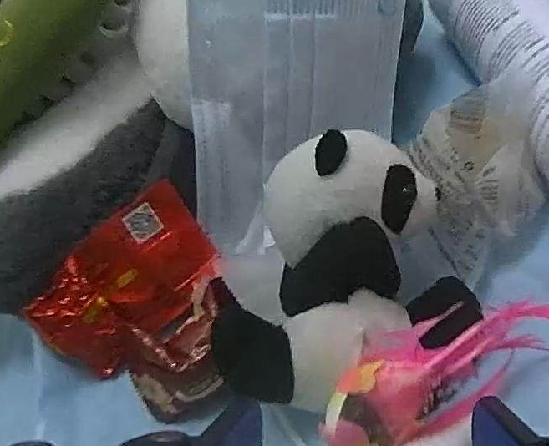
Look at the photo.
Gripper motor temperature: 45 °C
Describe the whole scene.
A black and white panda plush sits among a clutter of items on a light blue surface. Around it are a shiny red wrapper, a pleated face mask, a crumpled clear packet with printing and something with bright pink feathery strands. Part of a larger white and dark grey plush and a green object show at the left.
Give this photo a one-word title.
Panda
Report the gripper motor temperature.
The gripper motor temperature is 45 °C.
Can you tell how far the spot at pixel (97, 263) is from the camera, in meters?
Seen from the camera, the spot at pixel (97, 263) lies at a depth of 0.289 m.
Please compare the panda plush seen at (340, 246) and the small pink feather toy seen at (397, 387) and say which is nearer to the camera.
Between the panda plush seen at (340, 246) and the small pink feather toy seen at (397, 387), the lens is nearest to the small pink feather toy.
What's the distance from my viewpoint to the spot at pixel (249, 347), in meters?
Relative to the camera, the spot at pixel (249, 347) sits at a depth of 0.219 m.
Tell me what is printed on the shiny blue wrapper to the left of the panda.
The shiny wrapper to the left of the panda is red, not blue, and it has a pale square code printed on it.
